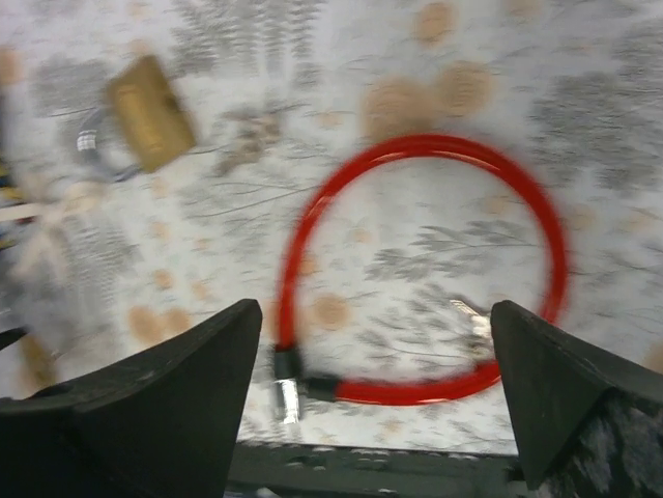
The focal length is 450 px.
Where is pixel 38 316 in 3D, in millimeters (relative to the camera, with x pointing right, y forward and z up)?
(-290, 475, -68)

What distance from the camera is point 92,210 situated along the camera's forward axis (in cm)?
39.8

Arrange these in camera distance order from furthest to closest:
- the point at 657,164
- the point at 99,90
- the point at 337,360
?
the point at 99,90
the point at 337,360
the point at 657,164

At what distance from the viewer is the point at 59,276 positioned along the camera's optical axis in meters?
0.442

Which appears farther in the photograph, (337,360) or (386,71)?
(337,360)

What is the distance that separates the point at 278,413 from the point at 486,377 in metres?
0.173

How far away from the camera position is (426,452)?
1.065 feet

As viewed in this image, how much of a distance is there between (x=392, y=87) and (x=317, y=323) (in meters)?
0.171

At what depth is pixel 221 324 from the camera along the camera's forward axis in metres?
0.121

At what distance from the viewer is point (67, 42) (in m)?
0.356

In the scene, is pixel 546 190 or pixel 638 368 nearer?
pixel 638 368

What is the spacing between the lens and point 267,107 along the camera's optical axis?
300 mm

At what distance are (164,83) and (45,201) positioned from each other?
0.592 feet

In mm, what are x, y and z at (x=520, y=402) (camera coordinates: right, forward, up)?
(50, 113, -41)

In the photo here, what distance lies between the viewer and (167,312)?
1.299ft

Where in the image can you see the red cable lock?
[557, 254]

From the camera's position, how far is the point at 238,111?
1.017 ft

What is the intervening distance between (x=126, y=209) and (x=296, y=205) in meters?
0.157
